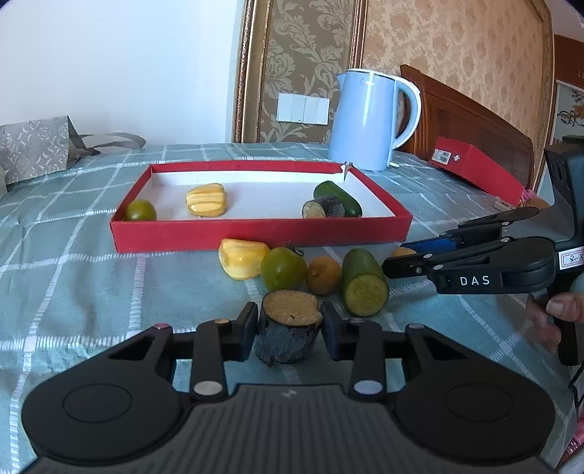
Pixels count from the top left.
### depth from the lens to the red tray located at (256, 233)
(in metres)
0.246 metres

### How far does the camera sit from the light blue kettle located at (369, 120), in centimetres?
54.1 centimetres

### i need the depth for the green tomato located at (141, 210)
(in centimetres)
24.0 centimetres

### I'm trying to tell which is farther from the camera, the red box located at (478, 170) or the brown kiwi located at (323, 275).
the red box

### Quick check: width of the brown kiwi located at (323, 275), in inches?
1.0 inches

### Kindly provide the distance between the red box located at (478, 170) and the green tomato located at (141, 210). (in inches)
30.6 inches

